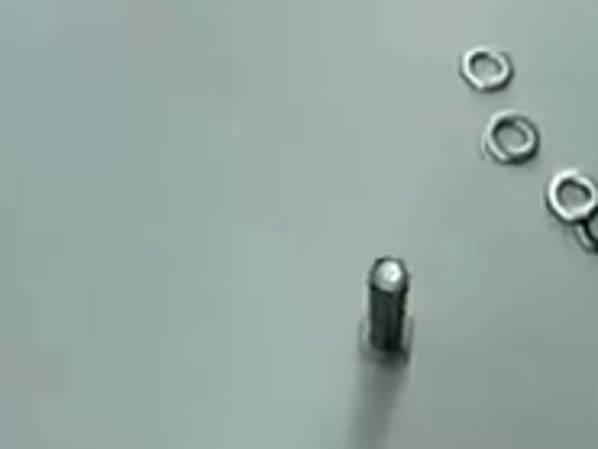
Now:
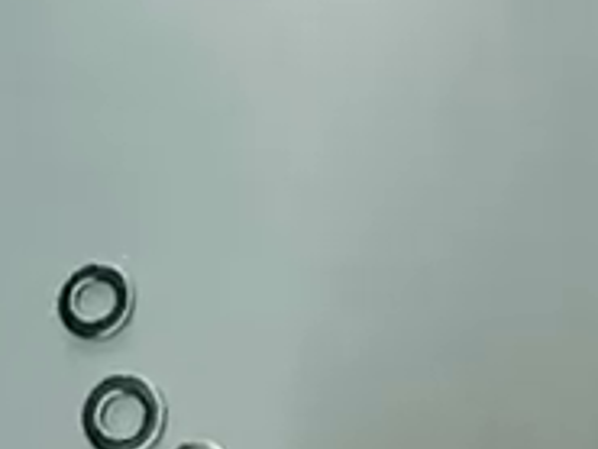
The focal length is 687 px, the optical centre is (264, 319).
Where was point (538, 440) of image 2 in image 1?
out of view
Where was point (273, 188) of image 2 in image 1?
[581, 29]
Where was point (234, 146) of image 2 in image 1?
[553, 0]
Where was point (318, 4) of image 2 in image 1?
out of view
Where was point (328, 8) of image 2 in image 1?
out of view
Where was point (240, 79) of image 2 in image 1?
out of view
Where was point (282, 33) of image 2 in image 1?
out of view
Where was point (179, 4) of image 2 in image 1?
out of view
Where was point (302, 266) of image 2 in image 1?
out of view
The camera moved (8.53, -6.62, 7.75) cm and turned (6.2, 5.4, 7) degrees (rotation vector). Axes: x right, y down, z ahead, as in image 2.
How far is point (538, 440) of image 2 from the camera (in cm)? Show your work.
Same point in image 1: out of view, so can't triangulate
Depth by eye ≈ 14.5 cm
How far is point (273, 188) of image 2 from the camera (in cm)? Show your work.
Same point in image 1: (581, 29)
Lens distortion: too large to triangulate
Depth by eye ≈ 17.3 cm
